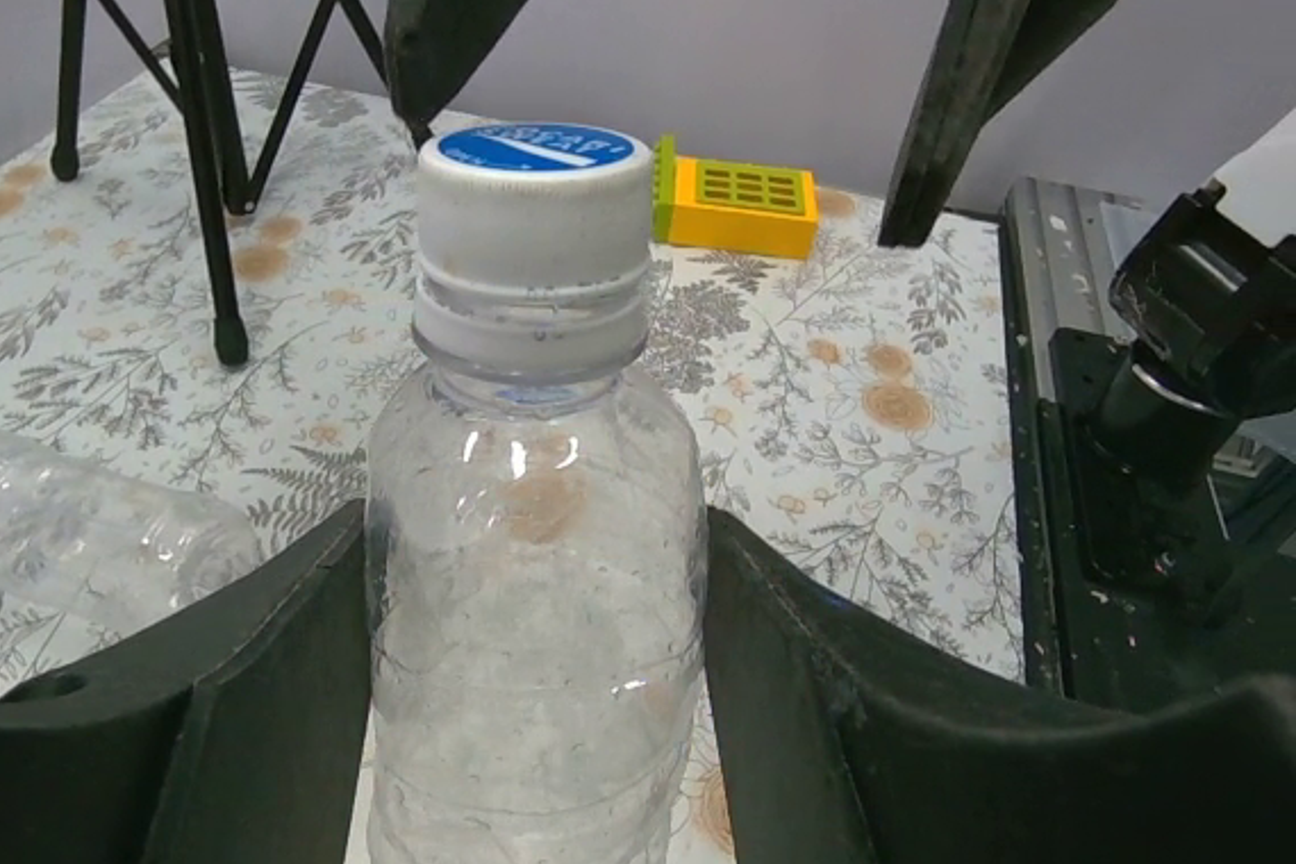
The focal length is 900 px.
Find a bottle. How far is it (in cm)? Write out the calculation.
Location: (535, 637)
Opposite edges: (369, 538), (705, 538)
Apparent size = 705 - 369 = 336 px
Actual size: about 4.8 cm
Distance = focal length * actual size / apparent size = 900 * 4.8 / 336 = 12.9 cm
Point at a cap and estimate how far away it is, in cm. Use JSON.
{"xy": [535, 171], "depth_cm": 10.0}
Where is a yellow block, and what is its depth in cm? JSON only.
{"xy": [742, 201], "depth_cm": 60.0}
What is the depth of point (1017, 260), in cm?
63.7
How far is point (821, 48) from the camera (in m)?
0.66
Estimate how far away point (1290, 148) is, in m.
0.37
